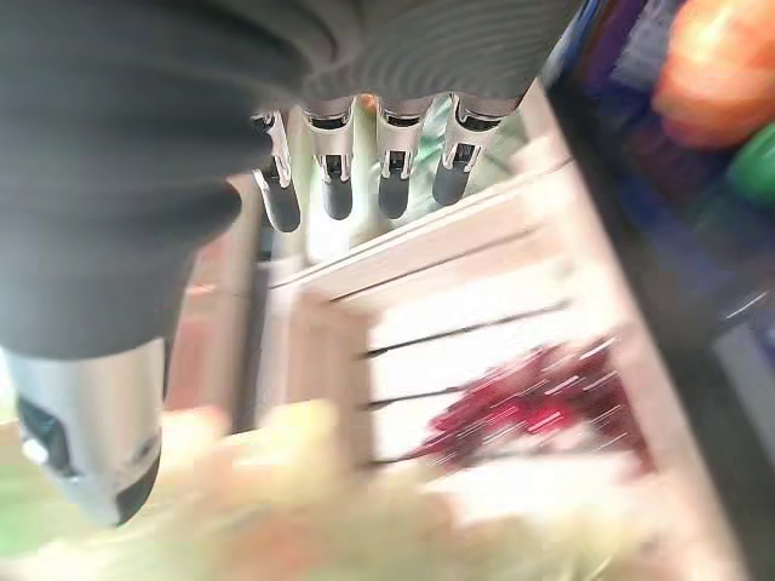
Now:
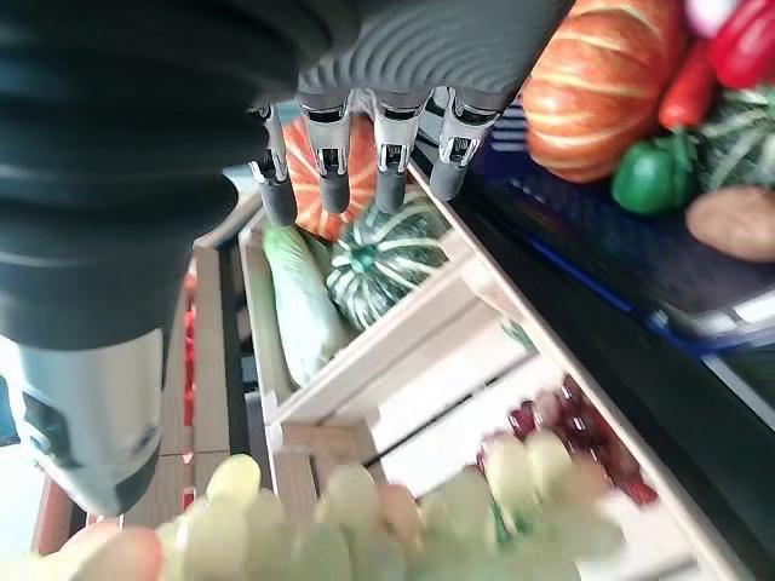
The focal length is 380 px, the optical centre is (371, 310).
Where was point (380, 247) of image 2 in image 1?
hidden
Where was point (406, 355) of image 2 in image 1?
[440, 262]
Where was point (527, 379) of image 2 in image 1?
[556, 325]
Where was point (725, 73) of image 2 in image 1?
out of view
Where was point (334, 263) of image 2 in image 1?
hidden
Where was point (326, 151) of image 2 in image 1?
on the gripper
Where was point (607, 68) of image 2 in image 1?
out of view
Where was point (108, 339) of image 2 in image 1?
on the gripper
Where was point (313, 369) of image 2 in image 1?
[341, 248]
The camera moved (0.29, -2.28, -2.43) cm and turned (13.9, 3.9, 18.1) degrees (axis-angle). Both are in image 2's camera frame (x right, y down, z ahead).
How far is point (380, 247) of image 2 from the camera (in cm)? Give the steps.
Match in image 1: hidden, so can't triangulate
Estimated depth ≈ 49.6 cm
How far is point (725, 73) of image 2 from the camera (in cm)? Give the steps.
Match in image 1: out of view, so can't triangulate
Estimated depth ≈ 34.4 cm
